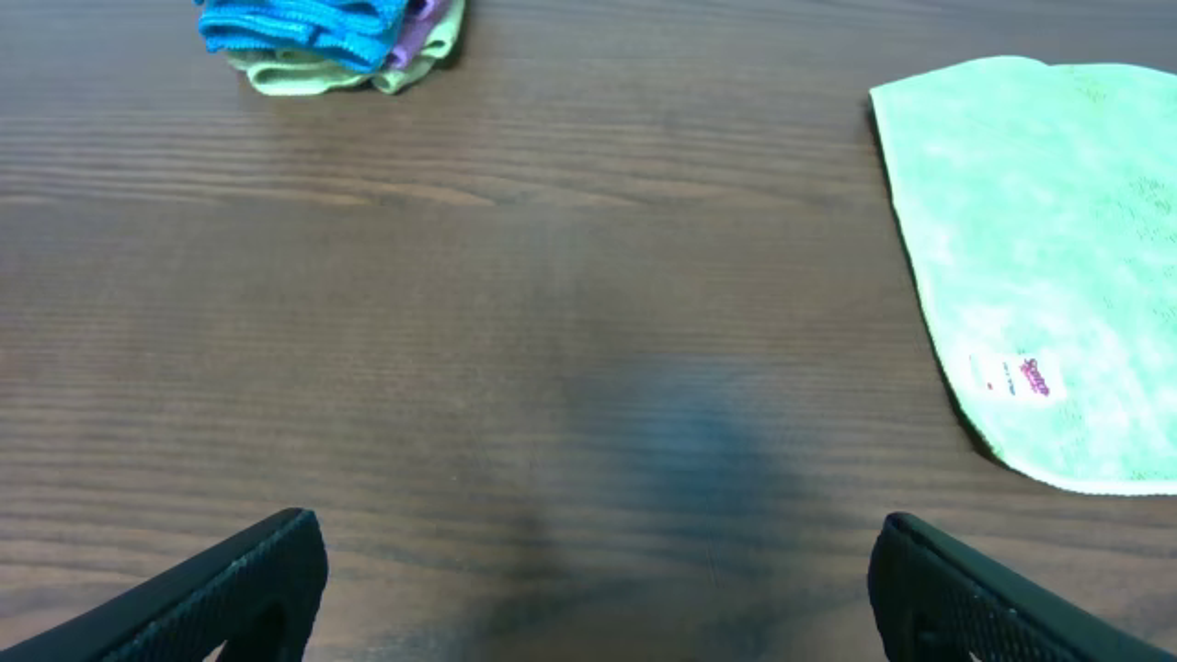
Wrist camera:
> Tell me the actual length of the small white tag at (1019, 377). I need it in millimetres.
38 millimetres
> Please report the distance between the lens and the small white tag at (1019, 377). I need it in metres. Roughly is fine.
0.25 metres
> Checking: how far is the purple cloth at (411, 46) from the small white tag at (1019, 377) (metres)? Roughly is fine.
0.35 metres
